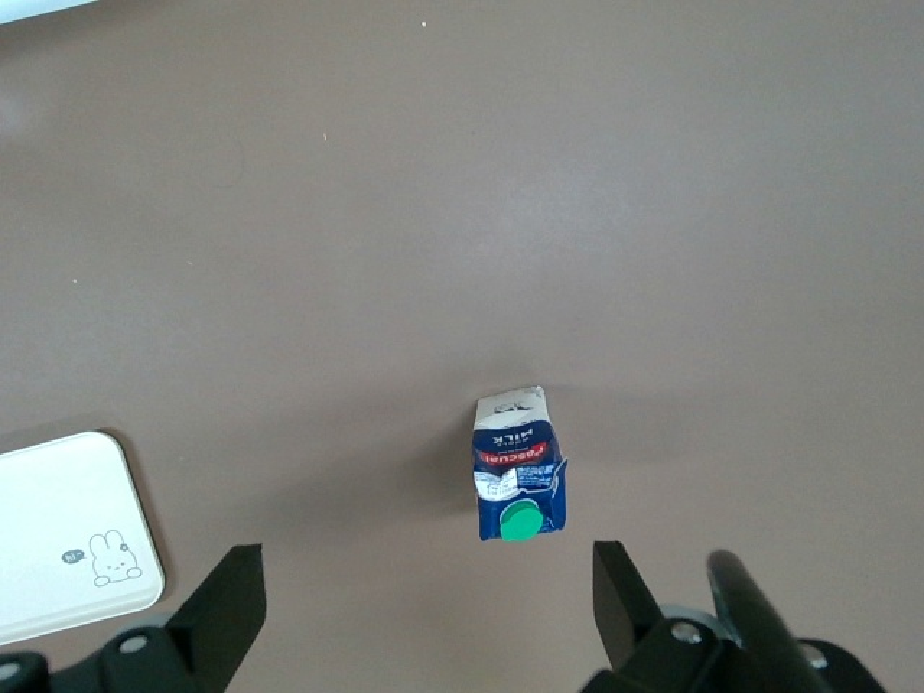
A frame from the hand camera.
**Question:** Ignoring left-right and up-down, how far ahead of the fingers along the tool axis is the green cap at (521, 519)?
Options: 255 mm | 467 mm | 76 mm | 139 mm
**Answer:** 255 mm

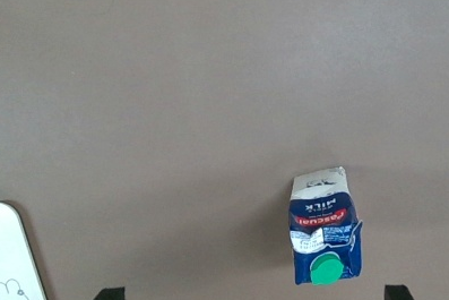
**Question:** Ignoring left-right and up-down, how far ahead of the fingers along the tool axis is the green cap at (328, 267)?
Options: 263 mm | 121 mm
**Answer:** 263 mm

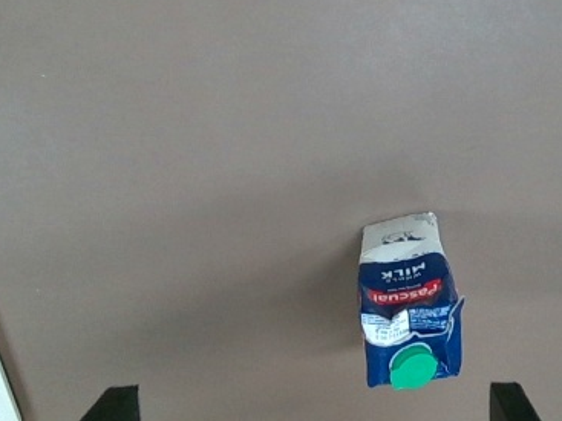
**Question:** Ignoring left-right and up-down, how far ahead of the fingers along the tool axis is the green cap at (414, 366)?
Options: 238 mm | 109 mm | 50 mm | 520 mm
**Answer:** 238 mm

